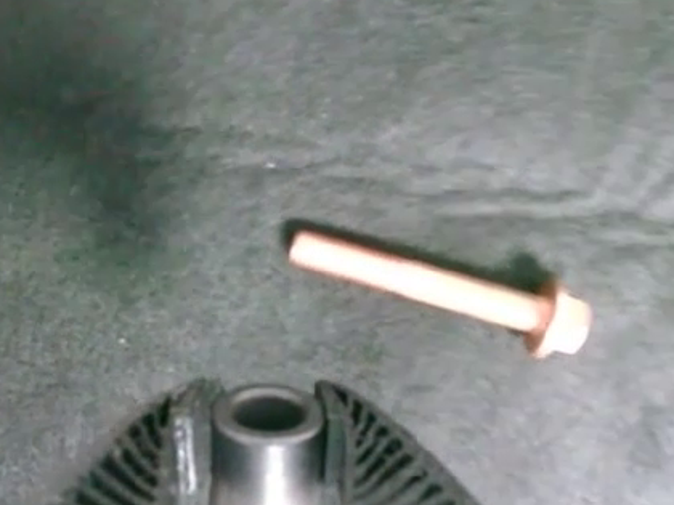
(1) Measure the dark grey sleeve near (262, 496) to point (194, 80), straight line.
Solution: roughly 11.2 cm
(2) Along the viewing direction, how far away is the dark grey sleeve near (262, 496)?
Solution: roughly 11.7 cm
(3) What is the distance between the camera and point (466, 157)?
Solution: roughly 19.7 cm
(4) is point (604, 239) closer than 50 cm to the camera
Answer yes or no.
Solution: yes
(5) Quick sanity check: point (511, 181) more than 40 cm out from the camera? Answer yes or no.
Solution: no
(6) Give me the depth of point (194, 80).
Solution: roughly 18.7 cm
